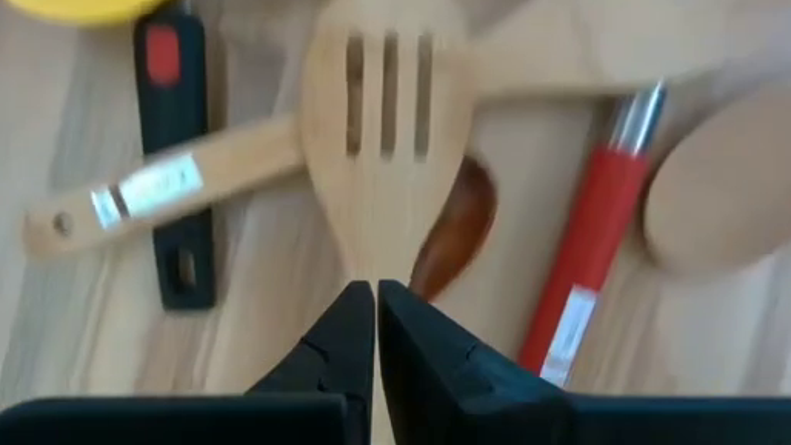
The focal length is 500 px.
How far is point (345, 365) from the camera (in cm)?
6.7
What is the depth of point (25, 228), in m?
0.178
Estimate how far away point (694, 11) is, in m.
0.186
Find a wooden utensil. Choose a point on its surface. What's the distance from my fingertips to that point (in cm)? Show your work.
Where the fingertips would meet: at (378, 303), depth ≈ 11.0 cm
Wooden utensil: at (734, 196), depth ≈ 20.3 cm
Forward = object depth - fingertip depth = 20.3 - 11.0 = 9.3 cm
Right of the fingertips ≈ 15.5 cm
Down from the fingertips ≈ -2.7 cm
Straight-line distance = √(forward² + right² + down²) = √(9.3² + 15.5² + (-2.7)²) = 18.3 cm
